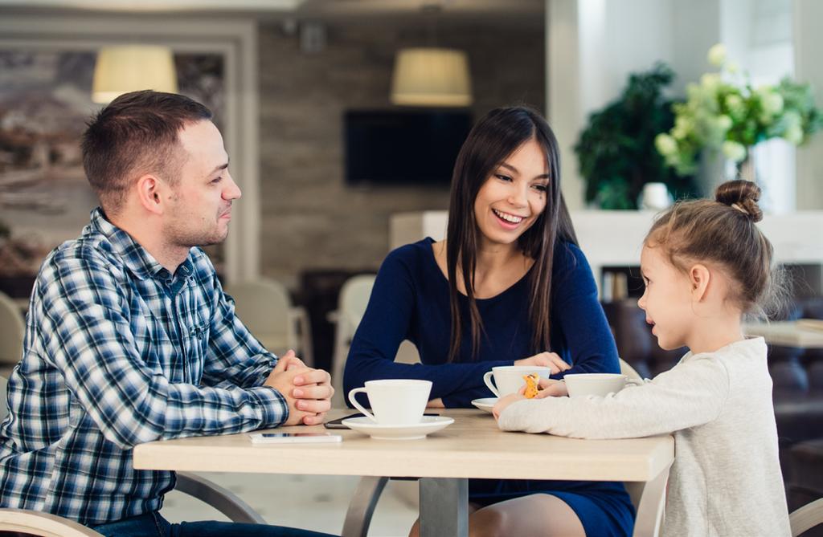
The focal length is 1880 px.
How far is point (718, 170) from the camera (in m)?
9.116
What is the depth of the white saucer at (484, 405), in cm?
293.5
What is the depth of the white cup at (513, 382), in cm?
290.2
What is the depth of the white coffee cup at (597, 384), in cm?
278.8
